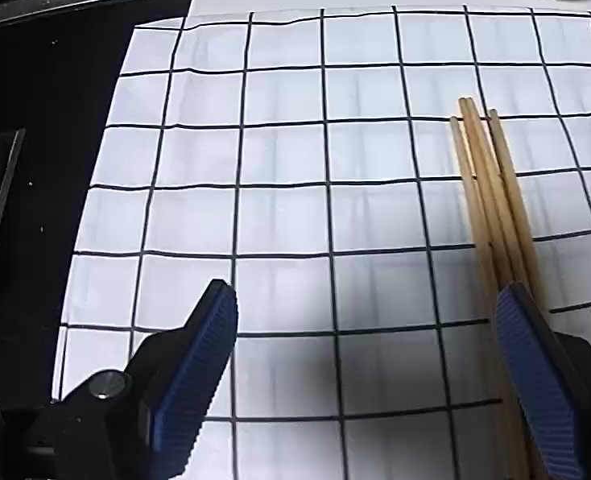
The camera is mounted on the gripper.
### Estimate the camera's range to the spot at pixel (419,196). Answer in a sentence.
The distance from the camera to the spot at pixel (419,196) is 24.6 centimetres.

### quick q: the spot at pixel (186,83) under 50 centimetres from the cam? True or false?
true

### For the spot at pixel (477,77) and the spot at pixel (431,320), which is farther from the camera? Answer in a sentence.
Checking the spot at pixel (477,77) against the spot at pixel (431,320), the farther from the camera turns out to be the spot at pixel (477,77).

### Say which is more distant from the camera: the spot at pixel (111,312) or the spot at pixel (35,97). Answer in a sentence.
Looking at the spot at pixel (111,312) and the spot at pixel (35,97), the one further back is the spot at pixel (35,97).

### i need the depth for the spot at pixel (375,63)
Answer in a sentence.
Measured from the camera, the spot at pixel (375,63) is 27.8 centimetres away.

